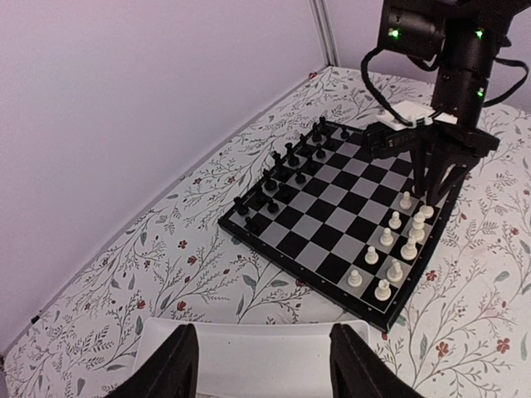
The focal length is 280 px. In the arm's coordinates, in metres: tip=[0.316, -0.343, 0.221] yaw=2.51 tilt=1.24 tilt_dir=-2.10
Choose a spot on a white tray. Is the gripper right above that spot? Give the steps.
White tray: at (247, 361)
Going straight down, the gripper lands at: (322, 387)
Offset right in the image ≈ -0.081 m
Offset up in the image ≈ 0.035 m
Image right, in the arm's axes = (cos(yaw), sin(yaw)) = (cos(2.51), sin(2.51)) = (-0.807, 0.590)
Image up, in the arm's axes = (-sin(yaw), cos(yaw)) = (-0.590, -0.807)
Move = offset right · image right + offset up · image up = -0.081 · (-0.807, 0.590) + 0.035 · (-0.590, -0.807) = (0.045, -0.076) m
Target = tip + move = (0.316, -0.343) + (0.045, -0.076) = (0.361, -0.419) m
Distance to move = √(0.045² + (-0.076)²) = 0.088 m
Lined up (within 0.02 m)? 0.088 ≥ 0.02, so no
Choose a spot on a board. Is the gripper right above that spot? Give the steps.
Board: at (334, 215)
Going straight down, the gripper lands at: (322, 387)
Offset right in the image ≈ 0.039 m
Offset up in the image ≈ 0.209 m
Image right, in the arm's axes = (cos(yaw), sin(yaw)) = (cos(2.51), sin(2.51)) = (-0.807, 0.590)
Image up, in the arm's axes = (-sin(yaw), cos(yaw)) = (-0.590, -0.807)
Move = offset right · image right + offset up · image up = 0.039 · (-0.807, 0.590) + 0.209 · (-0.590, -0.807) = (-0.155, -0.146) m
Target = tip + move = (0.316, -0.343) + (-0.155, -0.146) = (0.161, -0.489) m
Distance to move = √((-0.155)² + (-0.146)²) = 0.213 m
Lined up (within 0.02 m)? 0.213 ≥ 0.02, so no
